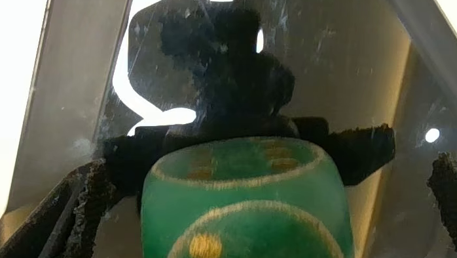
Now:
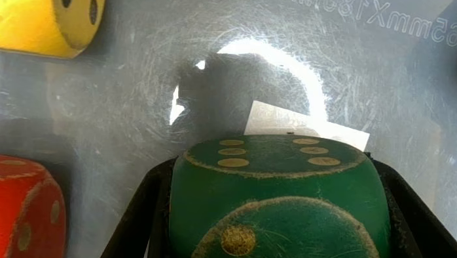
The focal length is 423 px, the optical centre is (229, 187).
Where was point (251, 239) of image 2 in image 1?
moved
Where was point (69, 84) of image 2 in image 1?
out of view
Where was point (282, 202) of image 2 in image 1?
moved
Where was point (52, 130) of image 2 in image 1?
out of view
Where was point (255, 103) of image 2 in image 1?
out of view
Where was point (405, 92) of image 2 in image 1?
out of view
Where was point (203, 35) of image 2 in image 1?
out of view
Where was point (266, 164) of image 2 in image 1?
on the gripper
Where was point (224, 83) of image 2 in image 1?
out of view
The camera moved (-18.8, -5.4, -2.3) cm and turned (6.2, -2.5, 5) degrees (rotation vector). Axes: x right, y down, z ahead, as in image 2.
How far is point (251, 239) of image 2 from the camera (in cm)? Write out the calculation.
In image 1: it moved, so can't triangulate
Estimated depth: about 7.6 cm
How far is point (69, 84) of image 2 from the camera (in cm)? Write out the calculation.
In image 1: out of view, so can't triangulate
Estimated depth: about 13.7 cm
